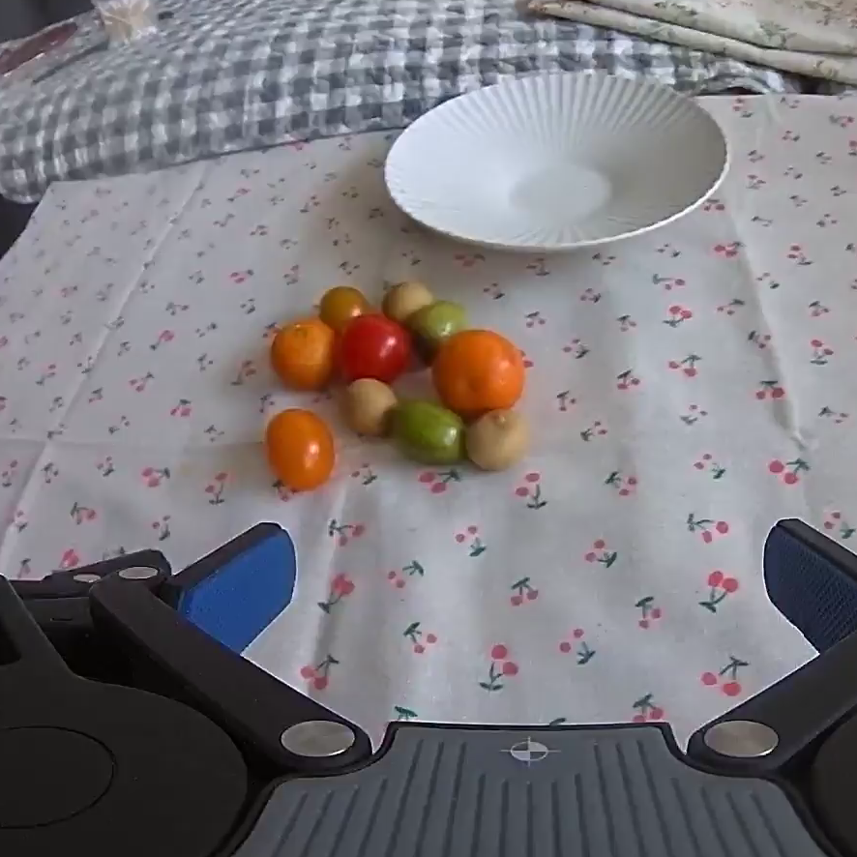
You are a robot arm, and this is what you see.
Q: Looking at the picture, what's the actual width of the green fruit located at (430, 434)? [centimetres]
A: 3.4 cm
Q: From the camera's point of view, is the white ribbed plate located at (538, 163) or the red tomato located at (376, 346) farther away?
A: the white ribbed plate
Q: What depth does the camera see the green fruit located at (430, 434) at? [centimetres]
A: 31.7 cm
